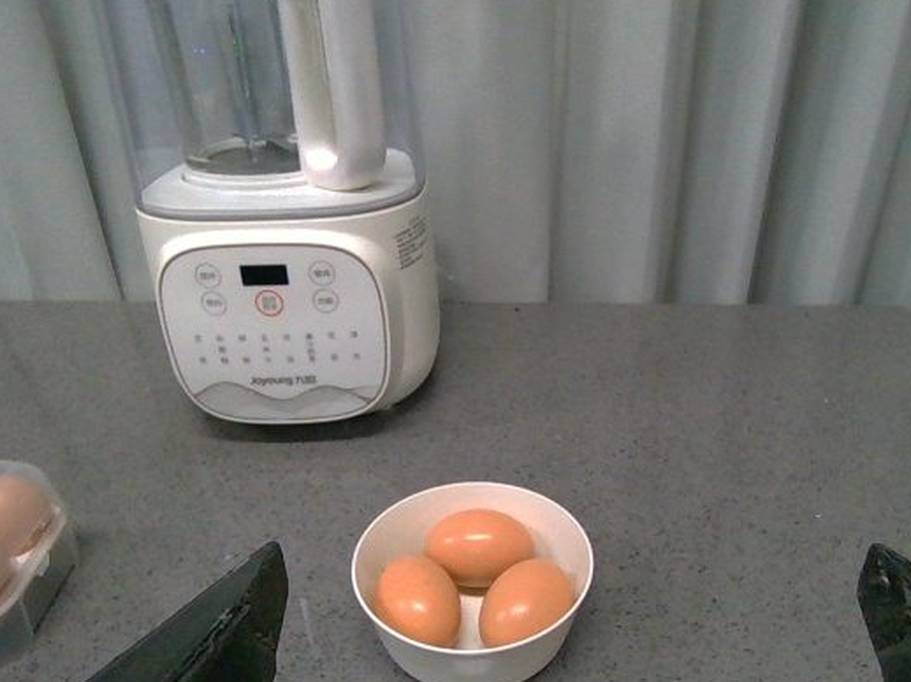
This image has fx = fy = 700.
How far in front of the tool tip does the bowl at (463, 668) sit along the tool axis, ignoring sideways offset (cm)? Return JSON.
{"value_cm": 13.7}

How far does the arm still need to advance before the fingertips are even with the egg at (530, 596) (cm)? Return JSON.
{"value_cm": 16.6}

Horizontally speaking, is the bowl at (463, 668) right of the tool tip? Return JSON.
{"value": false}

